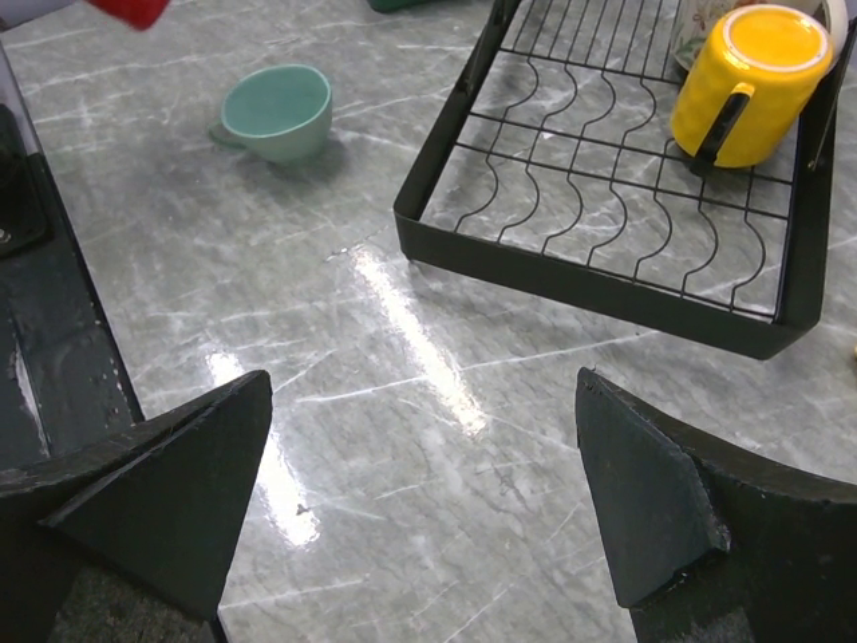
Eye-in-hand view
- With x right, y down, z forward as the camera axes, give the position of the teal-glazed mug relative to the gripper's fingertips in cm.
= (-14.4, -21.0, 33.7)
